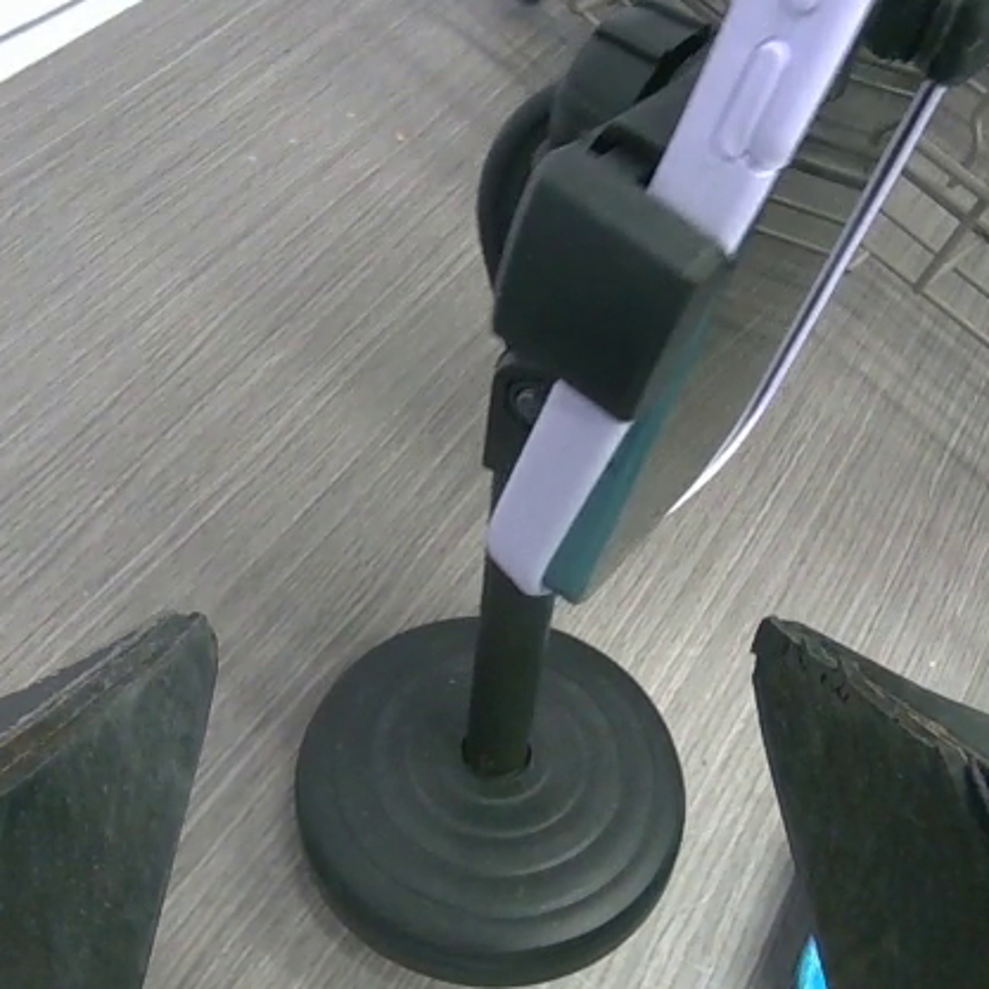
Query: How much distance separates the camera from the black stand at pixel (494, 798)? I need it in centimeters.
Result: Close to 25.1 centimeters.
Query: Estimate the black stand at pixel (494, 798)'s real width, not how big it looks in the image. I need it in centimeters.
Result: Around 10.6 centimeters across.
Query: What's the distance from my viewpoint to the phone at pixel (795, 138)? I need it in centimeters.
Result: That's 8.8 centimeters.
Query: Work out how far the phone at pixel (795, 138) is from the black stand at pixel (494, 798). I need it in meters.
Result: Around 0.200 meters, point to point.
